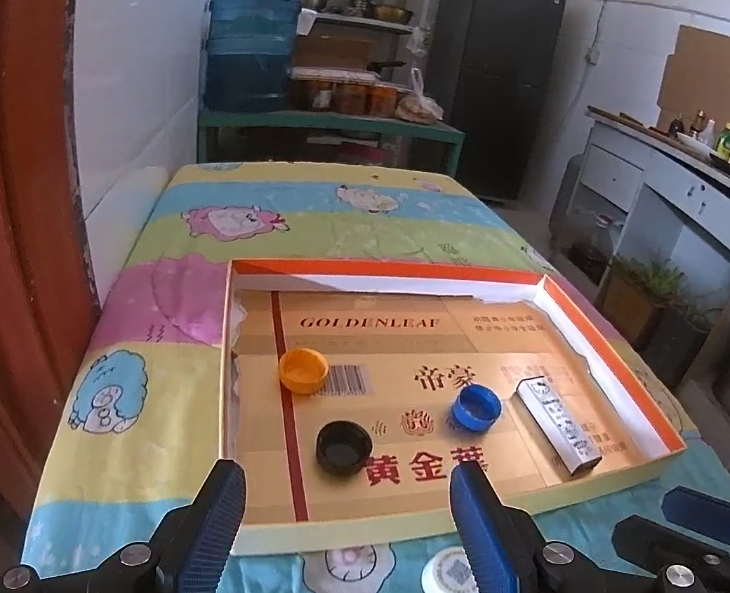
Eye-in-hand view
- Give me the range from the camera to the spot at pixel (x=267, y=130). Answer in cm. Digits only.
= 189.5
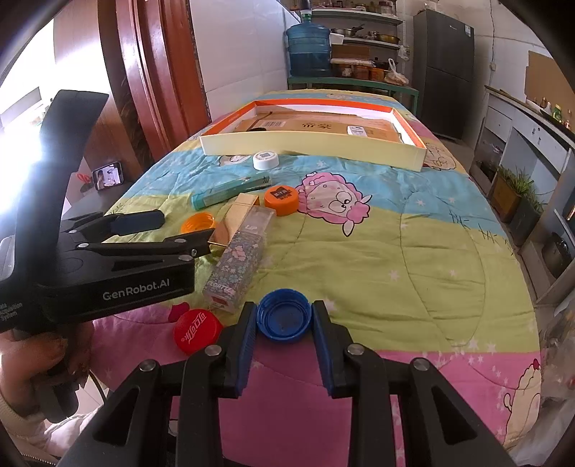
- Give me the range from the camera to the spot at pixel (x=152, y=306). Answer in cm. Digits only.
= 13.6
